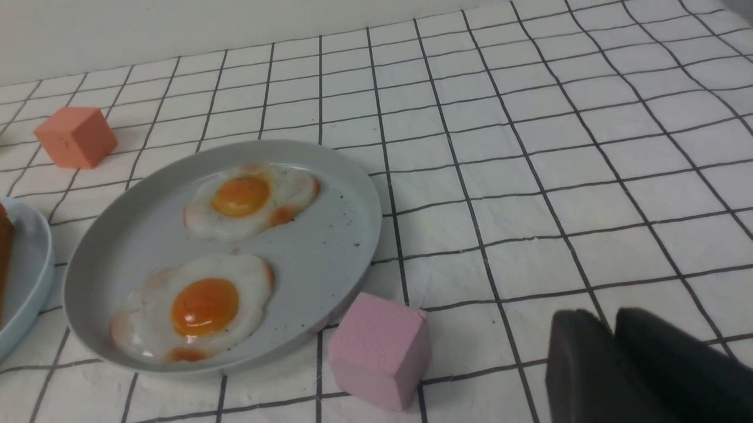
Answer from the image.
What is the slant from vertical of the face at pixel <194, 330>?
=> 65 degrees
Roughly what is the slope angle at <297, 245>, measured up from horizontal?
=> 1 degree
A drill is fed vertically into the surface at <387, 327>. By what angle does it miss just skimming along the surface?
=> 88 degrees
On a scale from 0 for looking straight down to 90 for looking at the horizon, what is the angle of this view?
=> 48 degrees
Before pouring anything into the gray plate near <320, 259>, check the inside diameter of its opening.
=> 17.5 centimetres
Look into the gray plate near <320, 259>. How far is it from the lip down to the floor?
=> 1.7 centimetres
